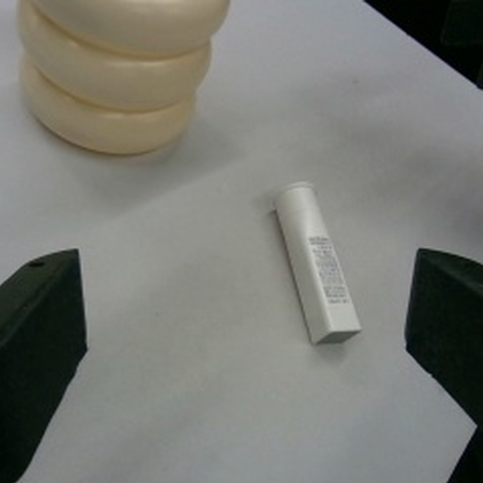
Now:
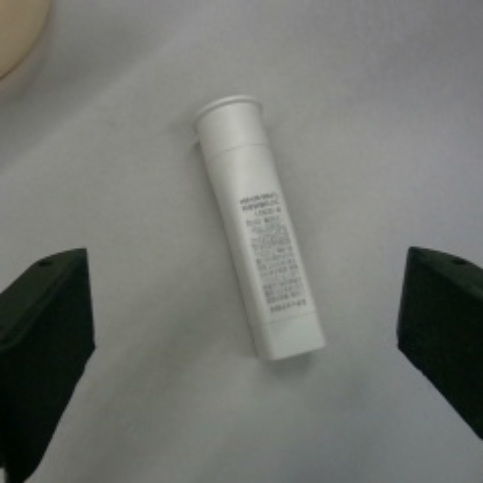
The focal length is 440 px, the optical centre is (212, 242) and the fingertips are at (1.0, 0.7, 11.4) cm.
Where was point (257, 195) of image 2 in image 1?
[319, 237]
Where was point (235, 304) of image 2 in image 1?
[293, 309]
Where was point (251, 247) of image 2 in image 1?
[316, 265]
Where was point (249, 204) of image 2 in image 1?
[314, 241]
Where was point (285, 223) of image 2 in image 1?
[334, 256]
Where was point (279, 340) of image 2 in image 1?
[334, 319]
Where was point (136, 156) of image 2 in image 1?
[232, 211]
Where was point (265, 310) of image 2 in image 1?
[325, 301]
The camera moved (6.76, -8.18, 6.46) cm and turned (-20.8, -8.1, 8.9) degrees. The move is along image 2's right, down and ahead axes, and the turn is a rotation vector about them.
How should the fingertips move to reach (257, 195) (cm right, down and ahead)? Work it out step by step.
Same point in image 1: (319, 237)
Lens distortion: small
With the camera's turn undone = (319, 237) rotated by (20.8, 8.1, -8.9) degrees = (384, 40)
Shift in y = 40 - 195 = -155 px
Pixels from centre = 40 - 242 = -202 px
Depth = (focal length * move down - pixels from centre * move ahead) / shift = (440 * (-8.18) - (-202) * 6.46) / (-155) = (-3599.2 - (-1304.92)) / (-155) = -2294.28 / (-155) = 14.8 cm
Right of the camera = (x - centre x) * depth / focal length = (257 - 212) * 14.8 / 440 = 1.5 cm
Down from the camera = (y - centre y) * depth / focal length = (195 - 242) * 14.8 / 440 = -1.6 cm
From the fingertips = (right, down, depth) - fingertips = (1.5, -1.6, 14.8) - (1.0, 0.7, 11.4) = (0.5, -2.3, 3.4) cm
Between the fingers? no
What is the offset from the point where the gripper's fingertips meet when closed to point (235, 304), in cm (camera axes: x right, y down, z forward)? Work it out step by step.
Same point in image 1: (293, 309)
Lens distortion: small
With the camera's turn undone = (293, 309) rotated by (20.8, 8.1, -8.9) degrees = (359, 128)
Shift in y = 128 - 304 = -176 px
Pixels from centre = 128 - 242 = -114 px
Depth = (focal length * move down - pixels from centre * move ahead) / shift = (440 * (-8.18) - (-114) * 6.46) / (-176) = (-3599.2 - (-736.44)) / (-176) = -2862.76 / (-176) = 16.3 cm
Right of the camera = (x - centre x) * depth / focal length = (235 - 212) * 16.3 / 440 = 0.9 cm
Down from the camera = (y - centre y) * depth / focal length = (304 - 242) * 16.3 / 440 = 2.3 cm
From the fingertips = (right, down, depth) - fingertips = (0.9, 2.3, 16.3) - (1.0, 0.7, 11.4) = (-0.1, 1.6, 4.9) cm
Between the fingers? no
